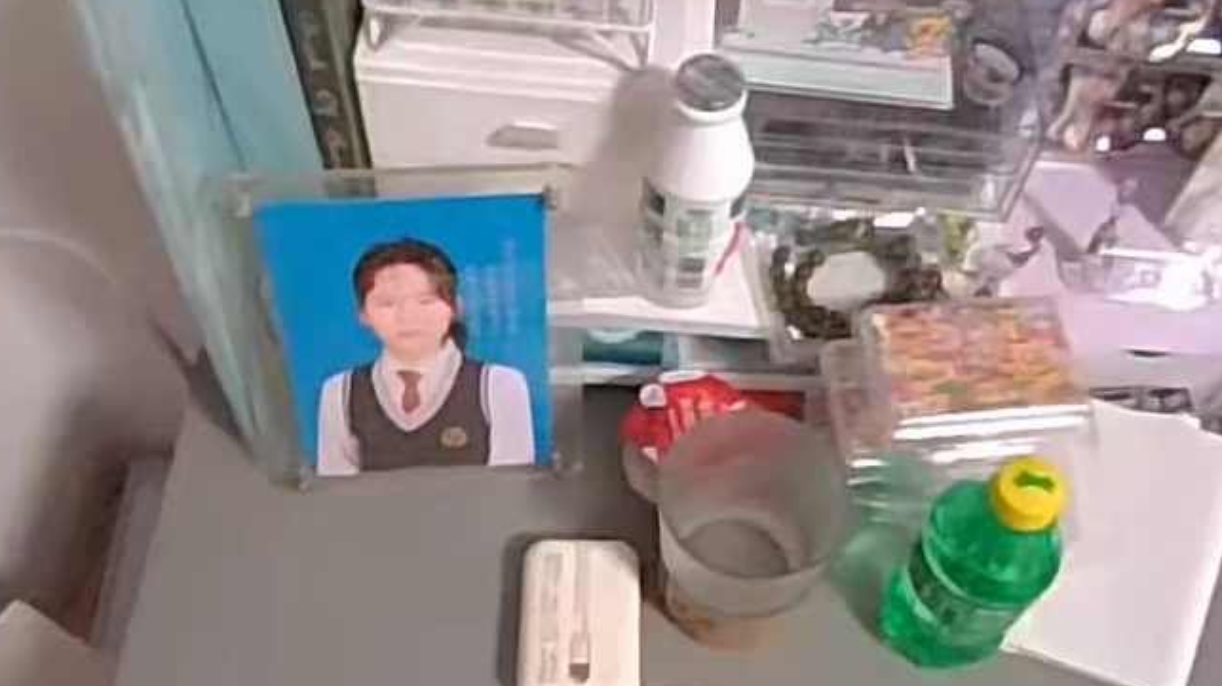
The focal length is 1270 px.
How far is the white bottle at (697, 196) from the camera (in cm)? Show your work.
Edges: (729, 58), (662, 304)
Physical size ≈ 12.2 cm
Apparent size = √((729 − 662)² + (304 − 58)²) = 255 px
Depth = focal length × physical size ÷ apparent size = 1270 × 12.2 ÷ 255 = 60.8 cm
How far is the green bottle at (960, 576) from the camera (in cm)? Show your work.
Edges: (1040, 458), (919, 667)
Physical size ≈ 11.2 cm
Apparent size = √((1040 − 919)² + (667 − 458)²) = 241 px
Depth = focal length × physical size ÷ apparent size = 1270 × 11.2 ÷ 241 = 59.0 cm
